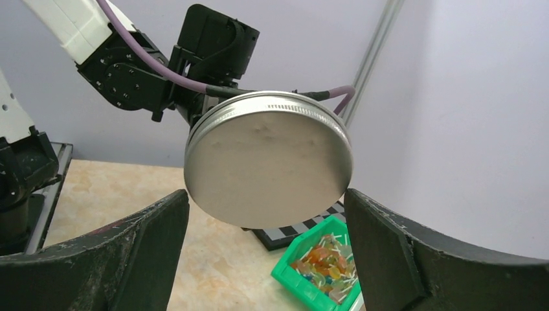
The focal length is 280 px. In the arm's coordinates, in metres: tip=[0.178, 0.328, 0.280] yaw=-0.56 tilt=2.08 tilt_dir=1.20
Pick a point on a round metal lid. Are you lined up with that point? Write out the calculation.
Round metal lid: pixel (269, 158)
Spot straight below the gripper: below the image
Gap right in the image: about -0.007 m
Gap up in the image: about -0.013 m (measured in the arm's xy plane; from this camera angle, the point appears above the landing spot)
Image right, in the arm's axes = (cos(yaw), sin(yaw)) = (cos(-0.56), sin(-0.56)) = (0.847, -0.531)
Image up, in the arm's axes = (-sin(yaw), cos(yaw)) = (0.531, 0.847)
Move = gap right * image right + gap up * image up = -0.007 * (0.847, -0.531) + (-0.013) * (0.531, 0.847) = (-0.013, -0.007) m
New position = tip + move = (0.178, 0.328) + (-0.013, -0.007) = (0.165, 0.321) m
Distance to move = sqrt((-0.013)^2 + (-0.007)^2) = 0.015 m
Lined up (within 0.02 m)? 0.015 < 0.02, so yes
